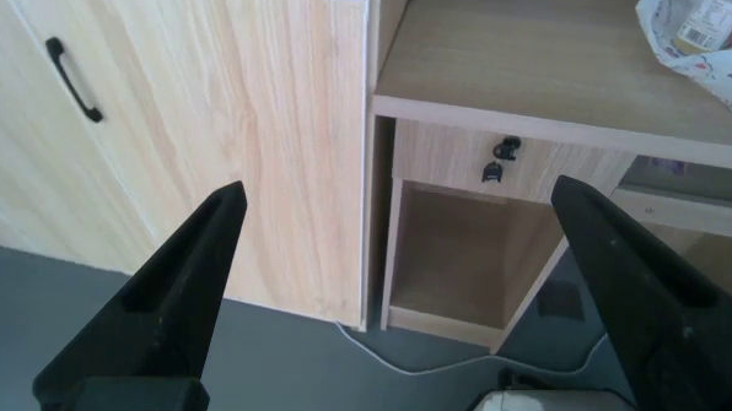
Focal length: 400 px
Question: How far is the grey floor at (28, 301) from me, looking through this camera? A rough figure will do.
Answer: I'd estimate 43in.

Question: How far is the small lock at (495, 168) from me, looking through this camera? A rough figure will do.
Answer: I'd estimate 20in.

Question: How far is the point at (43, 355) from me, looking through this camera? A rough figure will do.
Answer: I'd estimate 39in.

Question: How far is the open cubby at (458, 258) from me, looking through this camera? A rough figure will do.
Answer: I'd estimate 40in.

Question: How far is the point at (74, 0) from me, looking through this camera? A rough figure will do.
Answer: I'd estimate 18in.

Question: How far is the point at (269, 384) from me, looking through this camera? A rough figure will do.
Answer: I'd estimate 38in.

